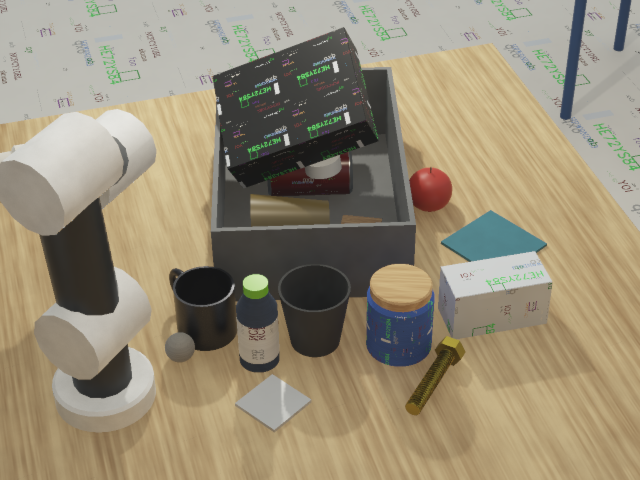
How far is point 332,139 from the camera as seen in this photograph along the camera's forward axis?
1721mm

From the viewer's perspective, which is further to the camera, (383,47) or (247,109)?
(383,47)

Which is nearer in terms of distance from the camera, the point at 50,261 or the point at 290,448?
the point at 50,261

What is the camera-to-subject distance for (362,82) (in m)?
1.773

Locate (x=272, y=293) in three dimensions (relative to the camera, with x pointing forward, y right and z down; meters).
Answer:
(1.678, -0.063, 0.070)

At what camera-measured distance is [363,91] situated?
1754mm

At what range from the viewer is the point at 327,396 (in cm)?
155.0

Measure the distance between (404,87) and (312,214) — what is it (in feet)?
1.504

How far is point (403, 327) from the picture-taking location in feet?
5.044

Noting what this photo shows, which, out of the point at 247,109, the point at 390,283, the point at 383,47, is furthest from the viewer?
the point at 383,47

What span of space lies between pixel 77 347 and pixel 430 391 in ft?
1.380

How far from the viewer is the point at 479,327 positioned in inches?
63.78

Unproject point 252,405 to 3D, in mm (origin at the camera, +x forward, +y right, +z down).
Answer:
(1533, -81, 199)

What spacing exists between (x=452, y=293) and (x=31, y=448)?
542mm

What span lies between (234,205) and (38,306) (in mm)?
325

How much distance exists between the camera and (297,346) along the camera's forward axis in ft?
5.247

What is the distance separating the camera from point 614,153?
10.115 feet
